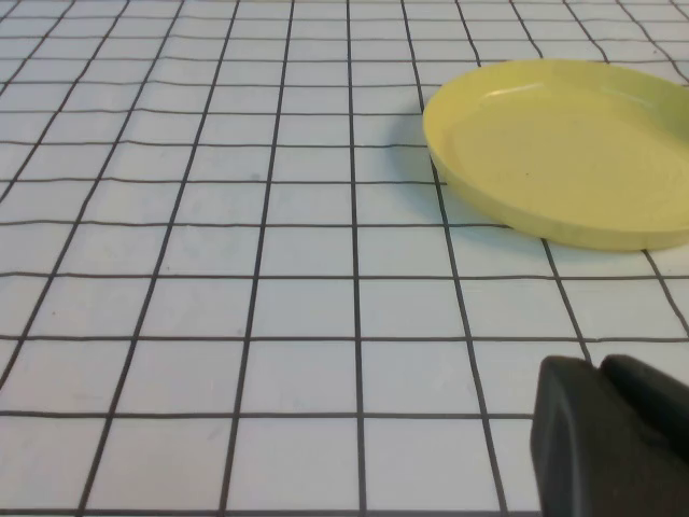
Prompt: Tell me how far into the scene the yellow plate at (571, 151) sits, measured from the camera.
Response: 37.5 cm.

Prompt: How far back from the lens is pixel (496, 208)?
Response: 31.9 cm.

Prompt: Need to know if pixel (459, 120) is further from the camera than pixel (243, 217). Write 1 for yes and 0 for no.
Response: 1

